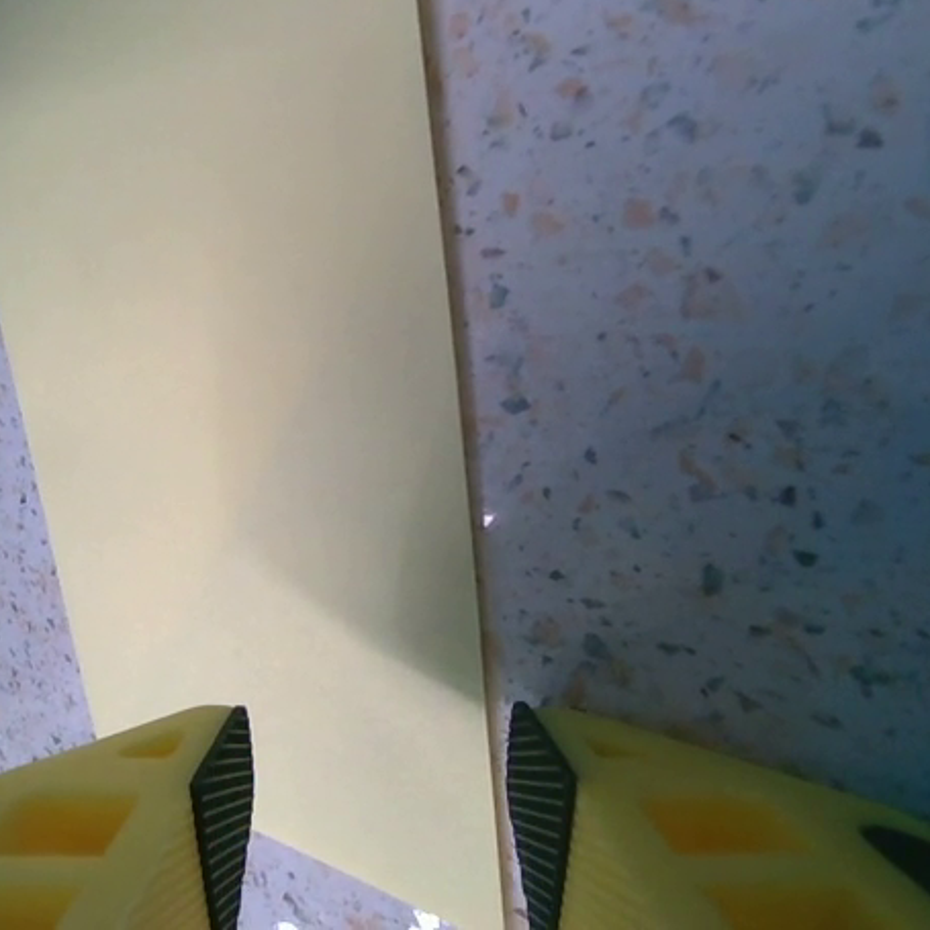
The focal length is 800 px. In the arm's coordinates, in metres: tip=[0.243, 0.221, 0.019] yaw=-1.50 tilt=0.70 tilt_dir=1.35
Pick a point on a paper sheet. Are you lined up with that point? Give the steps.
Paper sheet: pixel (191, 127)
Where the gripper would land if lowered vertically: (447, 692)
Error right in the image: about -0.042 m
Error up in the image: about 0.071 m
Image right, in the arm's axes = (cos(yaw), sin(yaw)) = (cos(-1.50), sin(-1.50)) = (0.071, -0.997)
Image up, in the arm's axes = (-sin(yaw), cos(yaw)) = (0.997, 0.071)
Move = error right * image right + error up * image up = -0.042 * (0.071, -0.997) + 0.071 * (0.997, 0.071) = (0.068, 0.047) m
Target = tip + move = (0.243, 0.221) + (0.068, 0.047) = (0.311, 0.268) m
Distance to move = sqrt(0.068^2 + 0.047^2) = 0.083 m
Lined up (within 0.02 m)? 0.083 >= 0.02, so no
